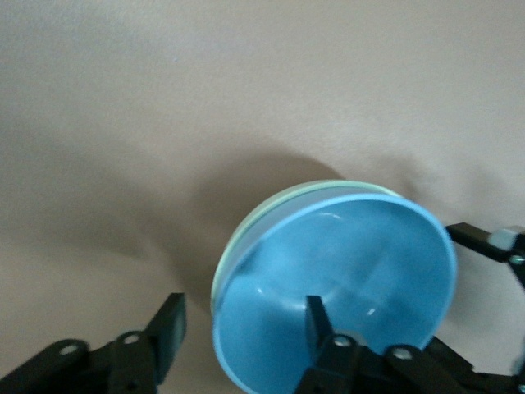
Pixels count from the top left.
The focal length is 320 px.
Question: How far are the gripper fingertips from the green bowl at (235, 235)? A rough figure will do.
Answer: 45 millimeters.

